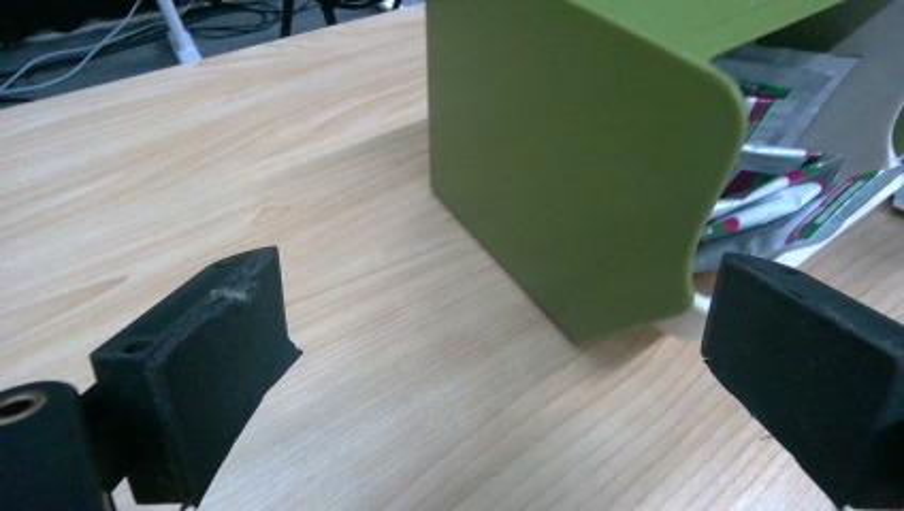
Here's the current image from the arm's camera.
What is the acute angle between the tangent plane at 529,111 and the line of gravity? 1°
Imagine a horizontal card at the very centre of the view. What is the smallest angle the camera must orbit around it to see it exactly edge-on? 51°
